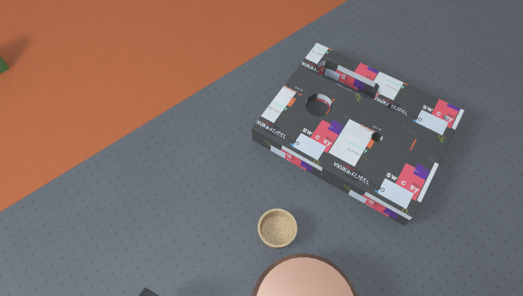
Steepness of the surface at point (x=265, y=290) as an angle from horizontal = 0°
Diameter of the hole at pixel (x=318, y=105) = 3 cm
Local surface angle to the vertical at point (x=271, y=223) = 90°
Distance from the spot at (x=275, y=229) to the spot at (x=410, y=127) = 17 cm
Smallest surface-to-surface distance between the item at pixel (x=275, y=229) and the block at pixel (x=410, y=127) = 5 cm
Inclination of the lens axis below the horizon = 62°
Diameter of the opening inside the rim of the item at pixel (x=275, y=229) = 3 cm
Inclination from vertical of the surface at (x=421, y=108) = 90°
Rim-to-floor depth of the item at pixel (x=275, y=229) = 1 cm
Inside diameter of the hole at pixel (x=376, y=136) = 1 cm
